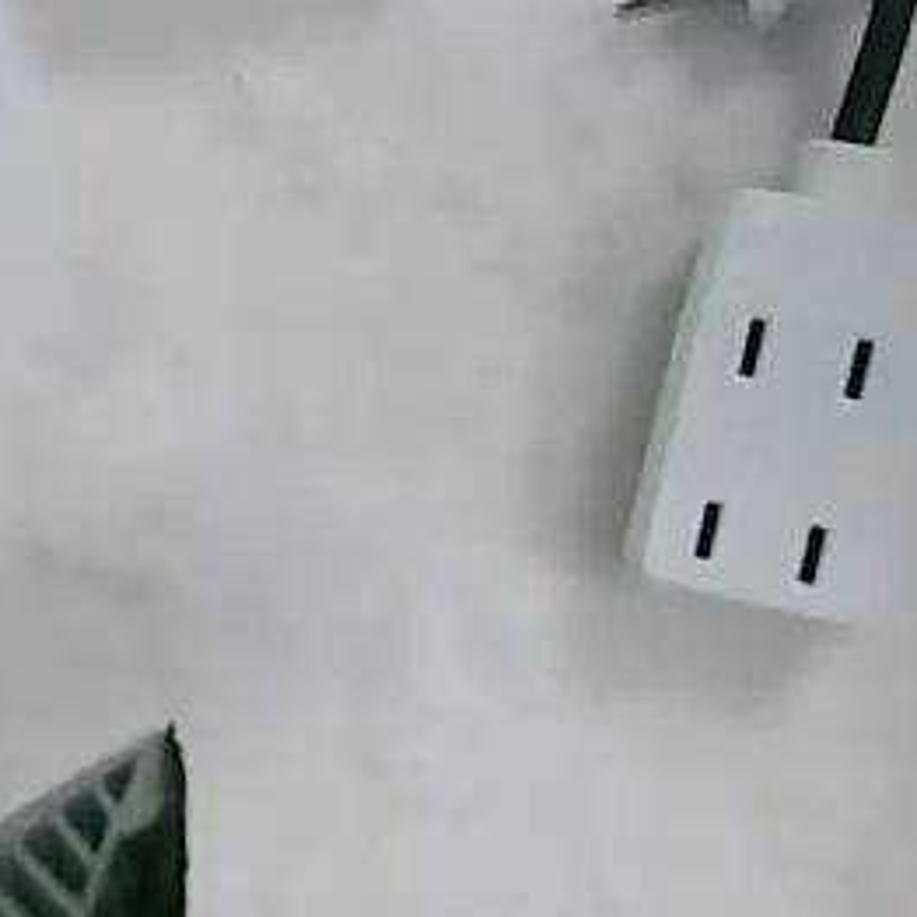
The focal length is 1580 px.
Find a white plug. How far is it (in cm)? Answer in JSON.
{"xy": [778, 498], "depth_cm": 19.0}
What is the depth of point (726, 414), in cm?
19.1
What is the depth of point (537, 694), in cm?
20.7
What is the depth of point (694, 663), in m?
0.20
